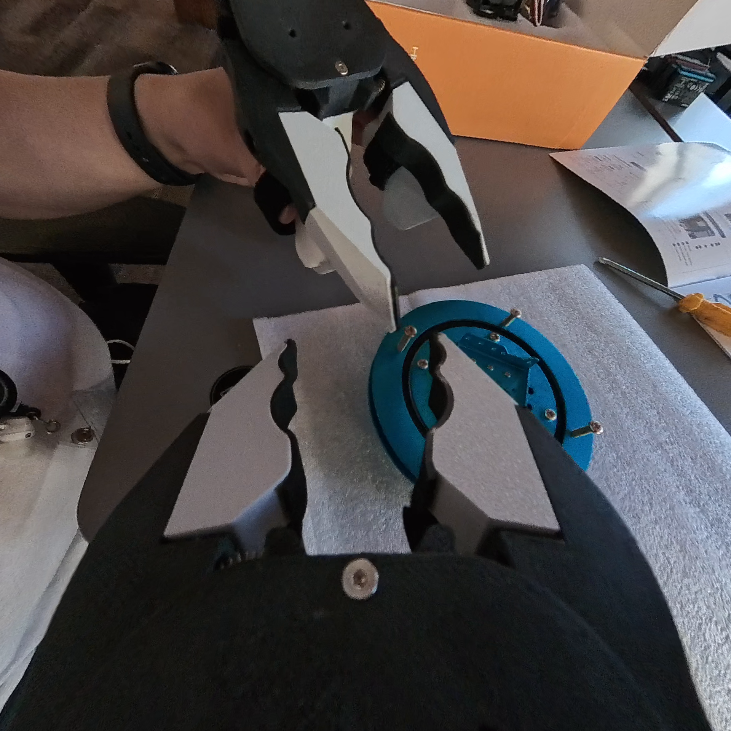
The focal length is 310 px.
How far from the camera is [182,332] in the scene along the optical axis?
0.606 ft

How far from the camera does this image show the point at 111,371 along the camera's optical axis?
0.230m

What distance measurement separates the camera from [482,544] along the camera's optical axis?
6.4cm

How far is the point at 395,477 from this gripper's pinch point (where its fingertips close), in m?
0.075

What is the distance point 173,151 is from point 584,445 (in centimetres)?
29.9

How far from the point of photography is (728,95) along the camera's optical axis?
1290 millimetres

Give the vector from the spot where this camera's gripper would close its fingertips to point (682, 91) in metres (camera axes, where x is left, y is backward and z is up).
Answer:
(-0.500, -0.330, 0.417)

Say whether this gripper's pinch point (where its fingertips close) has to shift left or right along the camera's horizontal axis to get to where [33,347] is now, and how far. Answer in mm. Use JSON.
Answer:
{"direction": "left", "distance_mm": 191}

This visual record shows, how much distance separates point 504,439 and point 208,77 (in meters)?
0.236

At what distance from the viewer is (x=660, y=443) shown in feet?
0.654

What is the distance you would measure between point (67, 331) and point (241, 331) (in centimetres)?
12.2

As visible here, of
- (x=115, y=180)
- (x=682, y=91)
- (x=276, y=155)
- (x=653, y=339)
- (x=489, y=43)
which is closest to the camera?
(x=276, y=155)

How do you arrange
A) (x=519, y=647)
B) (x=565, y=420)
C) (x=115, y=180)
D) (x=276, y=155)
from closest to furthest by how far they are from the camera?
(x=519, y=647)
(x=276, y=155)
(x=565, y=420)
(x=115, y=180)

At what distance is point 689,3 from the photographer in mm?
271

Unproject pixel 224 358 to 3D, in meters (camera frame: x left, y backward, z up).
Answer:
(0.083, -0.182, 0.004)

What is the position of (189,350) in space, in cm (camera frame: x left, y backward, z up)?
(10.4, -18.0, 0.9)

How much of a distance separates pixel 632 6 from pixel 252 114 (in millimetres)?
465

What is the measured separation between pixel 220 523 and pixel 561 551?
0.217ft

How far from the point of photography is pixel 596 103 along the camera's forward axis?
32.3 cm

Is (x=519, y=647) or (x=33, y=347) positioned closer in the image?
(x=519, y=647)

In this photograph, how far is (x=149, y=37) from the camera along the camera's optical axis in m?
1.753

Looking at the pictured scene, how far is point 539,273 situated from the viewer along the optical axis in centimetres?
25.8

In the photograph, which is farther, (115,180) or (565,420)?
(115,180)

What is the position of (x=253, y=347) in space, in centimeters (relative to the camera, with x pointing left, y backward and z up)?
(6.8, -18.8, 1.1)

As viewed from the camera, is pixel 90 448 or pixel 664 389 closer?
pixel 90 448

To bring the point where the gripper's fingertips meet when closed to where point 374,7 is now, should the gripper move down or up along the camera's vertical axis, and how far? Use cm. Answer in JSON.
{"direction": "up", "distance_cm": 27.0}

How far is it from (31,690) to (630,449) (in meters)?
0.262
